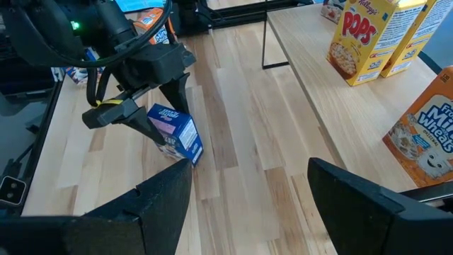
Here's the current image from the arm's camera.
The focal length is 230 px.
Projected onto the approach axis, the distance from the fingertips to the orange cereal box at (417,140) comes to 0.12 meters.
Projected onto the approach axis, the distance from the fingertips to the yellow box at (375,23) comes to 0.20 meters.
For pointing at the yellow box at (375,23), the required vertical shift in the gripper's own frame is up.
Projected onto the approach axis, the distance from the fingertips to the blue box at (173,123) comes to 0.23 meters.
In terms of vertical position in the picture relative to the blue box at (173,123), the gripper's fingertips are further down.
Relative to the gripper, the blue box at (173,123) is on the left.
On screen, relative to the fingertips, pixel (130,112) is higher.
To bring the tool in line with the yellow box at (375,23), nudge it right.
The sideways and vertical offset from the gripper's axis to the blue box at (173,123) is 0.10 meters to the left and 0.06 meters down.
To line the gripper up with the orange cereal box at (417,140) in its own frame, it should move 0.18 meters to the right and 0.04 meters down.
